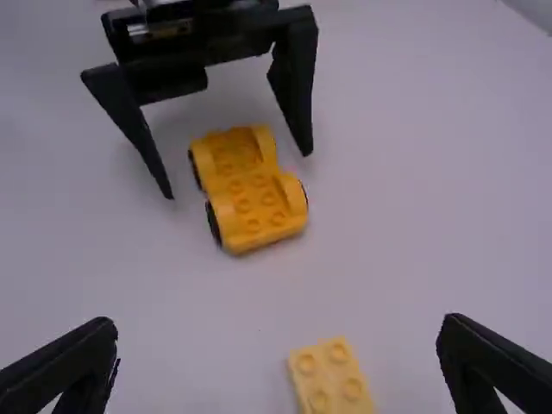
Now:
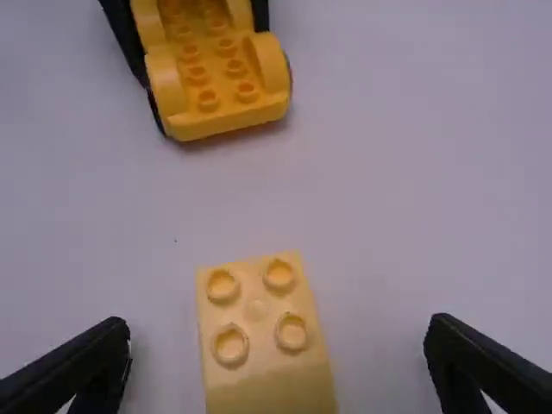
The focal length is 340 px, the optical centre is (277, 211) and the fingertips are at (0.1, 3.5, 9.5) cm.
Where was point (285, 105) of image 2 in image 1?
[304, 222]
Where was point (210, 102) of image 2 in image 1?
[254, 226]
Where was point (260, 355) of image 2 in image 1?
[336, 405]
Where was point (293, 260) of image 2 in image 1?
[344, 343]
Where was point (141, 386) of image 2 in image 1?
out of view
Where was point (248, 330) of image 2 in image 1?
[328, 390]
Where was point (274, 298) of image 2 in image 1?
[337, 369]
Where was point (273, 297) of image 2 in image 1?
[337, 368]
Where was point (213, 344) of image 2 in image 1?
[310, 401]
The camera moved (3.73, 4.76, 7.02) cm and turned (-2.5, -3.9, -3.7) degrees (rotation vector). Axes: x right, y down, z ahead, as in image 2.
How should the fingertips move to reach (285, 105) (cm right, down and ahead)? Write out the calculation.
Same point in image 1: (304, 222)
Lens distortion: small
With the camera's turn undone = (304, 222) rotated by (2.5, 3.9, 3.7) degrees = (327, 210)
Parallax in y = 210 - 105 = 105 px
Pixels from centre = 210 - 211 = -1 px
Depth = (focal length · move down - pixels from centre · move ahead) / parallax = (340 · 4.76 - (-1) · 7.02) / 105 = (1618.4 - (-7.02)) / 105 = 1625.42 / 105 = 15.5 cm
Right of the camera = (x - centre x) · depth / focal length = (285 - 277) · 15.5 / 340 = 0.4 cm
Down from the camera = (y - centre y) · depth / focal length = (105 - 211) · 15.5 / 340 = -4.8 cm
Offset = (right, down, depth) - fingertips = (0.4, -4.8, 15.5) - (0.1, 3.5, 9.5) = (0.3, -8.3, 6.0) cm
Between the fingers? no
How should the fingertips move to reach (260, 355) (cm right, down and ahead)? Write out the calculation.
Same point in image 1: (336, 405)
Lens distortion: small
With the camera's turn undone = (336, 405) rotated by (2.5, 3.9, 3.7) degrees = (346, 392)
Parallax in x = 346 - 260 = 86 px
Pixels from centre = 346 - 277 = 69 px
Depth = (focal length · move right - pixels from centre · move ahead) / parallax = (340 · 3.73 - 69 · 7.02) / 86 = (1268.2 - 484.38) / 86 = 783.82 / 86 = 9.1 cm
Right of the camera = (x - centre x) · depth / focal length = (260 - 277) · 9.1 / 340 = -0.5 cm
Down from the camera = (y - centre y) · depth / focal length = (355 - 211) · 9.1 / 340 = 3.9 cm
Offset = (right, down, depth) - fingertips = (-0.5, 3.9, 9.1) - (0.1, 3.5, 9.5) = (-0.6, 0.4, -0.4) cm
Between the fingers? yes
